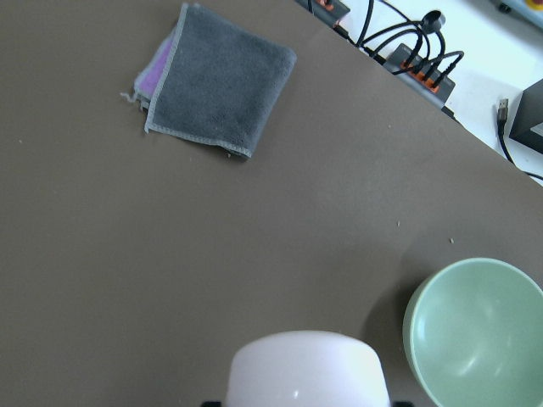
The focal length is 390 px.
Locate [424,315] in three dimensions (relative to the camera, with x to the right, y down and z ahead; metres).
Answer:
(0.142, 0.106, 0.365)

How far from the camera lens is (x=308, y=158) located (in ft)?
1.287

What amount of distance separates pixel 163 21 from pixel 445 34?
38.5 cm

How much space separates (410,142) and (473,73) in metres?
0.225

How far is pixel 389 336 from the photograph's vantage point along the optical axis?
368 millimetres

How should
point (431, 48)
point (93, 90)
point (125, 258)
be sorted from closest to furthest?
1. point (125, 258)
2. point (93, 90)
3. point (431, 48)

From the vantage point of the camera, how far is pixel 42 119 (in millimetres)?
369

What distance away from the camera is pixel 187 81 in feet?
1.254

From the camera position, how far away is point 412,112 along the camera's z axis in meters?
0.414

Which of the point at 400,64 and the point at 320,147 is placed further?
the point at 400,64

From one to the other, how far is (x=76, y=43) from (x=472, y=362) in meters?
0.484

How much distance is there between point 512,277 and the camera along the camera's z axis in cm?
33.8

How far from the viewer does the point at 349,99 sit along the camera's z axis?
1.341ft

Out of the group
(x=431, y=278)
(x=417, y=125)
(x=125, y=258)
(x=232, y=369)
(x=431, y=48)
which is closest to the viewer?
(x=232, y=369)

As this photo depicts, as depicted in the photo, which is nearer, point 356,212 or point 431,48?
point 356,212

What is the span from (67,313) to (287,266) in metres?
0.198

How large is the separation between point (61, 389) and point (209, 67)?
318 millimetres

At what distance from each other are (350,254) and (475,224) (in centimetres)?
13.6

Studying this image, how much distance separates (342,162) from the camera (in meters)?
0.395

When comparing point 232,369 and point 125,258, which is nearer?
point 232,369

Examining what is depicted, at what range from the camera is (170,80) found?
0.381 m

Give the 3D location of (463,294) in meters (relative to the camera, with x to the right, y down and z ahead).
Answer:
(0.179, 0.087, 0.367)

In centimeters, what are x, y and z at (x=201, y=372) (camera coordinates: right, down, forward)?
(-6.2, 15.0, 34.5)
